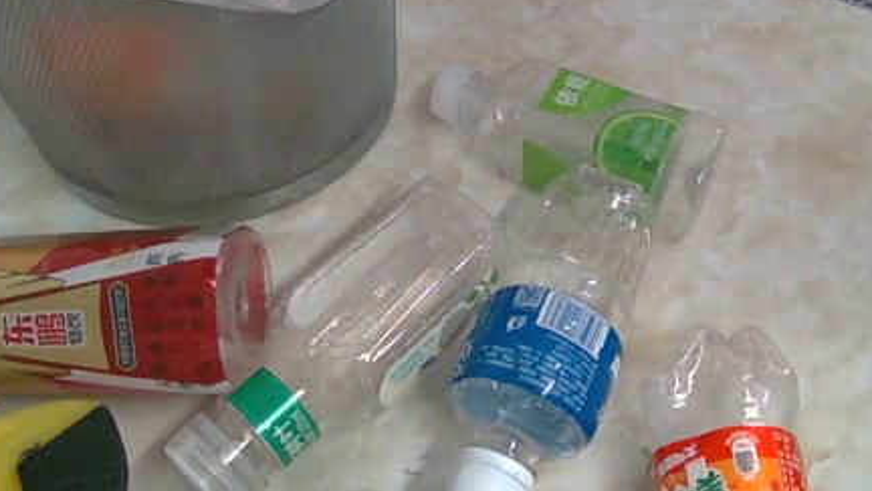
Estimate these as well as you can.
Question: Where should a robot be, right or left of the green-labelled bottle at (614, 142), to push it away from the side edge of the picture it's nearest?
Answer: right

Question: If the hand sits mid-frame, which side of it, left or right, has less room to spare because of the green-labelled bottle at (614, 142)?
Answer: right

